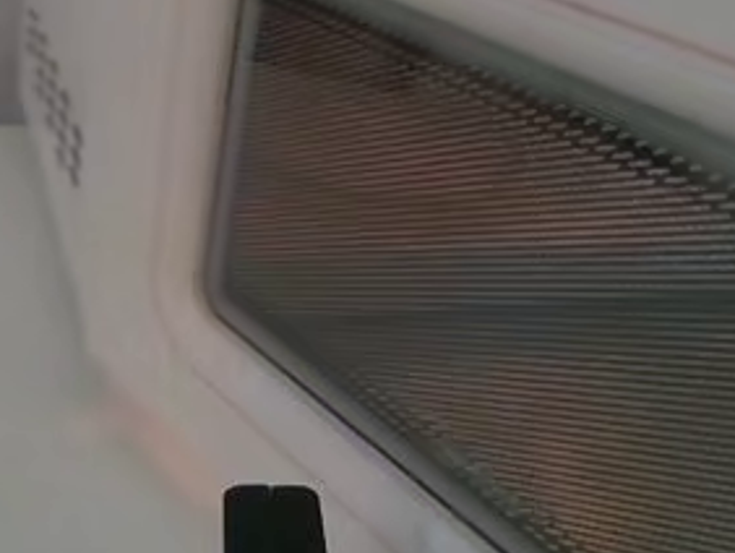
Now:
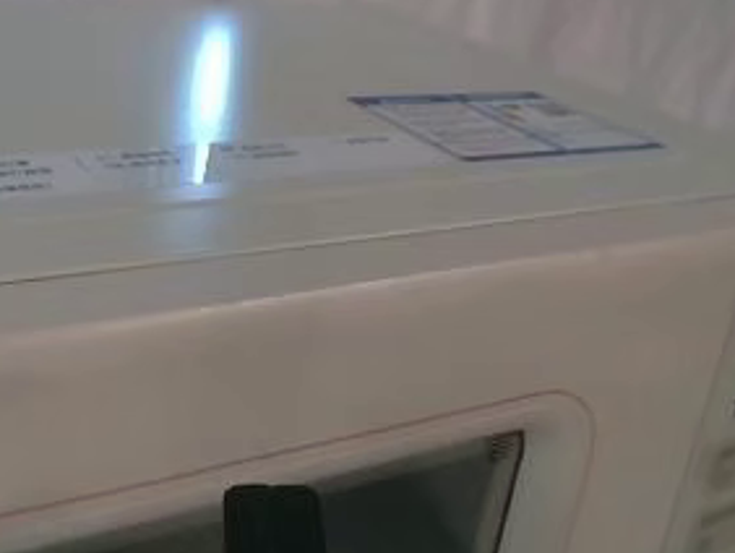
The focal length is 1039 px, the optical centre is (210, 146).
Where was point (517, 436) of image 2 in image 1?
out of view
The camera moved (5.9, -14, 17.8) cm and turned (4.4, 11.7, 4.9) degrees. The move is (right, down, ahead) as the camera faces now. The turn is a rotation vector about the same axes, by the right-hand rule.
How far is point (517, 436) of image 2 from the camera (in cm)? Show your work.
Same point in image 1: out of view, so can't triangulate
Estimated depth ≈ 27.6 cm
